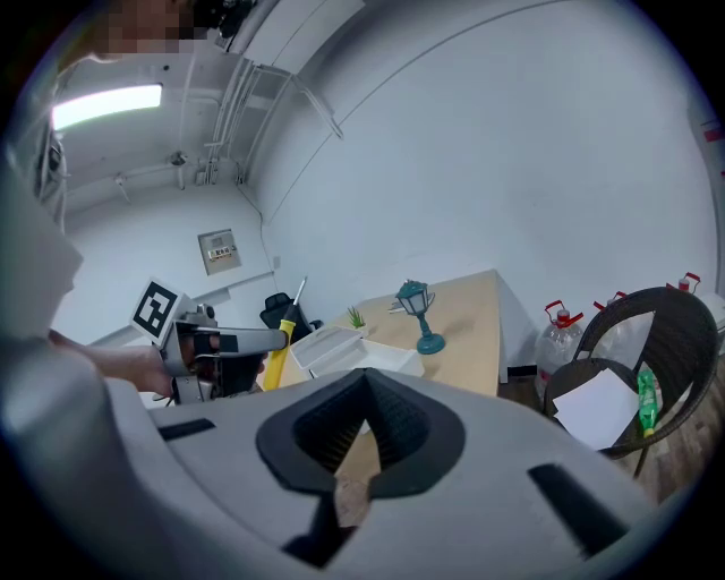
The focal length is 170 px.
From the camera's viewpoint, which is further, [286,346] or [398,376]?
[286,346]

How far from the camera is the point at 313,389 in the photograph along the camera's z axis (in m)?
0.080

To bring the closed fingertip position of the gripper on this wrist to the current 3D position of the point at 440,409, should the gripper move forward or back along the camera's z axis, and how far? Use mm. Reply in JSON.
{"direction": "back", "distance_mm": 48}

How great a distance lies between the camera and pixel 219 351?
14.6cm

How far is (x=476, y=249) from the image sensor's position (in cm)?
82.1

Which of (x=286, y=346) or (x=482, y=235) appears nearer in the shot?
(x=286, y=346)

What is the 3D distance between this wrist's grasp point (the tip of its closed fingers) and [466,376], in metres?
0.287

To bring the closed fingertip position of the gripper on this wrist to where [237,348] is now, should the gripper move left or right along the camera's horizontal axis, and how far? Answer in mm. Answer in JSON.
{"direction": "left", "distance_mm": 132}

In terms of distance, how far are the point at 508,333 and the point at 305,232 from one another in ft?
6.278

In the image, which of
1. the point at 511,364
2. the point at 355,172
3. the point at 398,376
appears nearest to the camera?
the point at 398,376

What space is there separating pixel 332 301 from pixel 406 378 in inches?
67.45

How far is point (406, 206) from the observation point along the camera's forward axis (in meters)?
0.992

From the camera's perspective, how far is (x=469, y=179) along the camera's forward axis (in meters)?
0.721

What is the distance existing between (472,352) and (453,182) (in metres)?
0.869

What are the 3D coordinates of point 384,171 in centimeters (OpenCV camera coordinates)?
(13.3, -74.6, 99.4)

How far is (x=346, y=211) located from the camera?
4.244ft

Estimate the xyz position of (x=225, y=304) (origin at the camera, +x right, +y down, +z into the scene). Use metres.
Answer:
(-1.778, 0.240, 1.843)

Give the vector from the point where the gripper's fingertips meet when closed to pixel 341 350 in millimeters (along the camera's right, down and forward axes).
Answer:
(-55, 125, 341)

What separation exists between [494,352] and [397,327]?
37.7 centimetres

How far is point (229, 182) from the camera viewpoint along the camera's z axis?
203.3 centimetres

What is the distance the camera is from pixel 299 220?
170.5cm

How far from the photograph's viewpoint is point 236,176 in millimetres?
2059

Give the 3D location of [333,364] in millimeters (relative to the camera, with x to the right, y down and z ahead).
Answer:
(-81, 210, 427)

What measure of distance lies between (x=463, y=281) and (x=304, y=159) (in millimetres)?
1733

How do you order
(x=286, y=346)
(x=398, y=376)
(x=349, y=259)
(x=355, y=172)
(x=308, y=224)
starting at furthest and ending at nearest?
(x=308, y=224) > (x=349, y=259) > (x=355, y=172) > (x=286, y=346) > (x=398, y=376)

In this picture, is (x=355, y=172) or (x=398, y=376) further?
(x=355, y=172)

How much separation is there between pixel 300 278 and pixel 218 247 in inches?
49.63
